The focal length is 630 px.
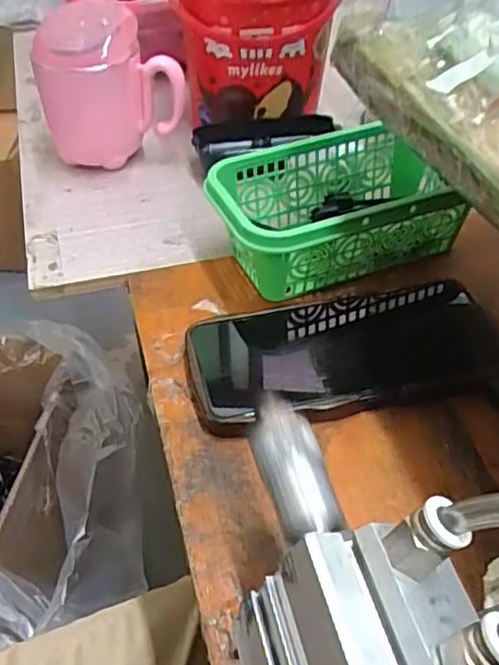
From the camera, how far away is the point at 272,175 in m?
0.420

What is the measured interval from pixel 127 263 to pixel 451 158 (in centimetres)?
22.9

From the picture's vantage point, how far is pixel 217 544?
0.890 ft

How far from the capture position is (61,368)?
2.353 ft

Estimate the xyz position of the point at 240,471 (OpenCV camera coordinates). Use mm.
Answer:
(-5, 68, 299)

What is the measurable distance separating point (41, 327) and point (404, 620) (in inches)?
25.52

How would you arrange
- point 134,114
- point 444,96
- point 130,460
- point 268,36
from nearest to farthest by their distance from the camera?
point 444,96 → point 268,36 → point 134,114 → point 130,460

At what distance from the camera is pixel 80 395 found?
69.1 cm

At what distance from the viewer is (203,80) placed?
0.510m

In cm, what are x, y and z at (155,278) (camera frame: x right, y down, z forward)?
(-6.2, -3.4, 41.2)

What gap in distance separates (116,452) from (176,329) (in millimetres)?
296

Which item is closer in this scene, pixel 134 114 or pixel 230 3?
pixel 230 3

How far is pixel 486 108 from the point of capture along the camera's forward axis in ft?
0.855

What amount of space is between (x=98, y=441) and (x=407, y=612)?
493 mm

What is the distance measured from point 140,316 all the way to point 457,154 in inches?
7.98

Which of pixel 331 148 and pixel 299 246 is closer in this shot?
pixel 299 246

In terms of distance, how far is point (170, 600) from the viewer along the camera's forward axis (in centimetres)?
42.8

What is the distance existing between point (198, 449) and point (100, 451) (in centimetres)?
31.7

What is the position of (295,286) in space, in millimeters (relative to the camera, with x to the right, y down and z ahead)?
(27, -26, 387)

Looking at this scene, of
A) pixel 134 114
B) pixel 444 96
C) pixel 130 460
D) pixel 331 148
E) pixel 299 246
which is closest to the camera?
pixel 444 96

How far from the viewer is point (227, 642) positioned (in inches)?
9.44

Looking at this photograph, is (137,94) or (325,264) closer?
(325,264)

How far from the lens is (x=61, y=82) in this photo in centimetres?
48.6
